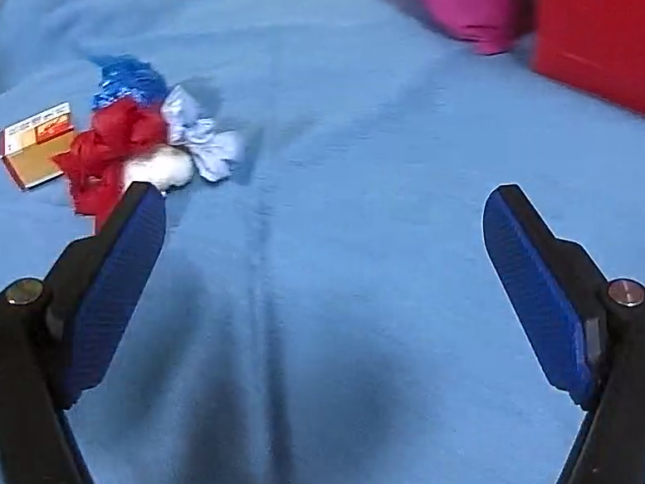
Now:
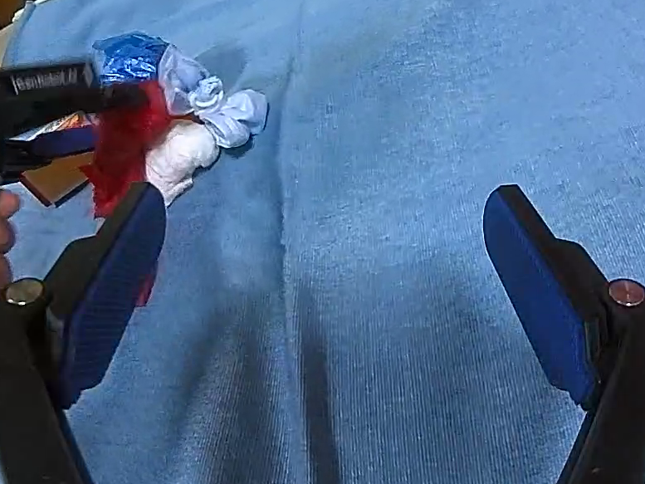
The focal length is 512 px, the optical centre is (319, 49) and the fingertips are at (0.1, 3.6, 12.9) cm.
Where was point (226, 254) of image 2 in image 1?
[197, 266]
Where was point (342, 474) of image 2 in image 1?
[303, 476]
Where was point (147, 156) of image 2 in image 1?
[125, 166]
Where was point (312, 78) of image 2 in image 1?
[284, 130]
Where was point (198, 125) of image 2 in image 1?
[185, 155]
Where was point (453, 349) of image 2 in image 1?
[405, 375]
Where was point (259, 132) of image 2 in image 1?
[235, 169]
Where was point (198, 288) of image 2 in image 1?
[175, 292]
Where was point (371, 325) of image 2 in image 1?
[332, 345]
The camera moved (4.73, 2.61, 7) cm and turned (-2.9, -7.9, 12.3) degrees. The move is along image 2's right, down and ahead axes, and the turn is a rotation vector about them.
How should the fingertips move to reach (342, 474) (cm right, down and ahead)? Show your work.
In image 1: (303, 476)
Lens distortion: too large to triangulate
Depth ≈ 13.7 cm
Right of the camera ≈ 0.8 cm
Down from the camera ≈ 15.3 cm
From the fingertips = (right, down, depth) - fingertips = (0.8, 15.3, 13.7) - (0.1, 3.6, 12.9) = (0.7, 11.7, 0.8) cm
Between the fingers? no
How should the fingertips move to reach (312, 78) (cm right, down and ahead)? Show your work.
In image 1: (284, 130)
Lens distortion: small
Corrected for the turn = (284, 130) rotated by (2.9, 7.9, -12.3) degrees = (369, 102)
Parallax in x = 369 - 312 = 57 px
Pixels from centre = 369 - 319 = 50 px
Depth = (focal length * move right - pixels from centre * move ahead) / parallax = (512 * 4.73 - 50 * 7) / 57 = (2421.76 - 350) / 57 = 2071.76 / 57 = 36.3 cm
Right of the camera = (x - centre x) * depth / focal length = (312 - 319) * 36.3 / 512 = -0.5 cm
Down from the camera = (y - centre y) * depth / focal length = (78 - 49) * 36.3 / 512 = 2.1 cm
From the fingertips = (right, down, depth) - fingertips = (-0.5, 2.1, 36.3) - (0.1, 3.6, 12.9) = (-0.6, -1.5, 23.4) cm
Between the fingers? no
